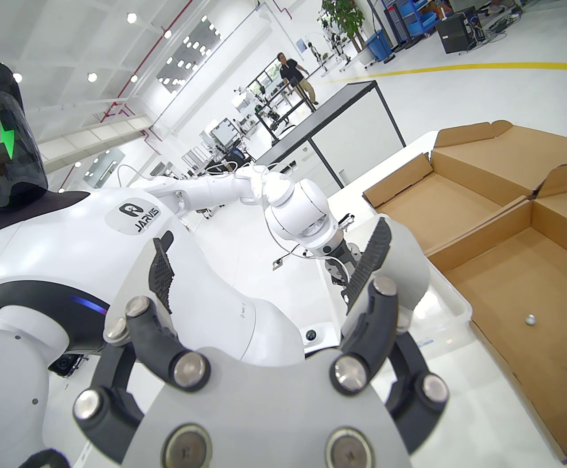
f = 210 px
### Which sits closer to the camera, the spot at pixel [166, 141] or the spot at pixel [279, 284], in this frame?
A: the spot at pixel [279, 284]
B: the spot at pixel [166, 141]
A

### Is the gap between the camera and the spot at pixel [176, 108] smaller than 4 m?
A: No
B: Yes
A

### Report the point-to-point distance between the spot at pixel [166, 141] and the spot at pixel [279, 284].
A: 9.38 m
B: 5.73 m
B

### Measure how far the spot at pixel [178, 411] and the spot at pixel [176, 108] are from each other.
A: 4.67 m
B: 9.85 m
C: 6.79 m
C

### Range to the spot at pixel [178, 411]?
0.05 m.

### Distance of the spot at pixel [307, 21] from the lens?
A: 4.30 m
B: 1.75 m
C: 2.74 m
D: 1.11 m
A

